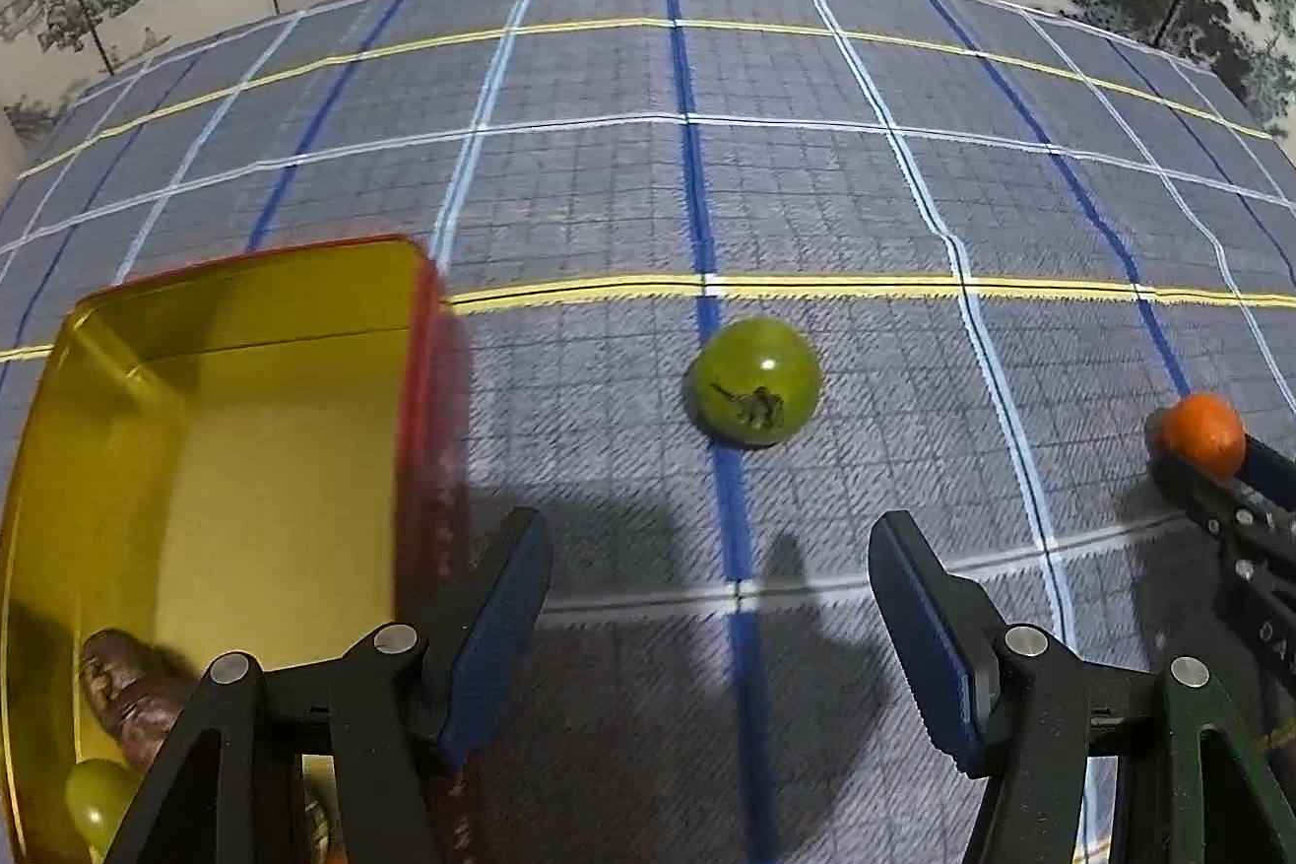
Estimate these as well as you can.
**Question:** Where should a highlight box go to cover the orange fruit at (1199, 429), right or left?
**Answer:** Right

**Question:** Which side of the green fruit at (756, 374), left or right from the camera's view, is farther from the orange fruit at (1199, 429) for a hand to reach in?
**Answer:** Left

